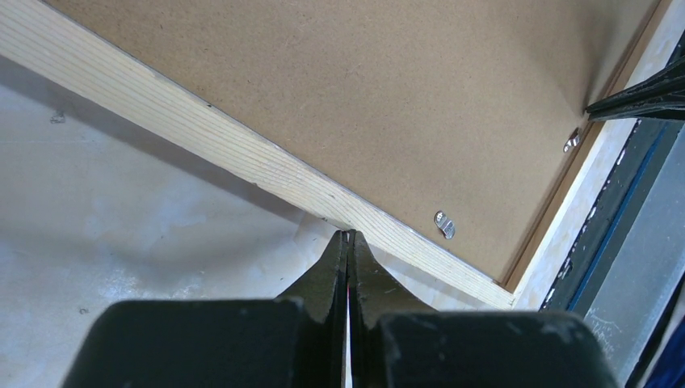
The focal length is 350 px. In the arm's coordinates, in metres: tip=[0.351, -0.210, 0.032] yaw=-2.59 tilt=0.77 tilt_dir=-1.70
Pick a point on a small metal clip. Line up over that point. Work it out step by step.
Small metal clip: at (443, 222)
Spot straight below the gripper: (326, 224)
Error right in the picture ≈ 0.076 m
Error up in the picture ≈ -0.013 m
Picture right, in the arm's axes = (cos(yaw), sin(yaw)) = (cos(-2.59), sin(-2.59)) = (-0.852, -0.524)
Picture up, in the arm's axes = (-sin(yaw), cos(yaw)) = (0.524, -0.852)
Move = error right × picture right + error up × picture up = 0.076 × (-0.852, -0.524) + (-0.013) × (0.524, -0.852) = (-0.072, -0.029) m
New position = tip + move = (0.351, -0.210) + (-0.072, -0.029) = (0.279, -0.239) m
Distance to move = √((-0.072)² + (-0.029)²) = 0.078 m
Lined up before the move (within 0.02 m)? 0.078 ≥ 0.02, so no
